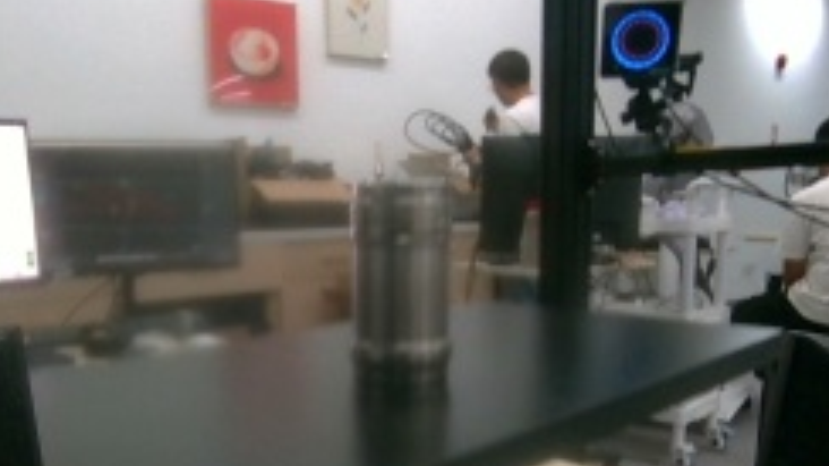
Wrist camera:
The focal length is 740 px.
What would you say the width of the cup is (mm)?
=> 36 mm.
Can u tell how long the cup is
Give it in mm.
=> 77 mm.
Depth-wise, which is further back, the black tabletop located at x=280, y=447 or the cup?
=> The cup.
How far is the black tabletop away from the cup located at x=399, y=277 (mm)?
=> 91 mm.
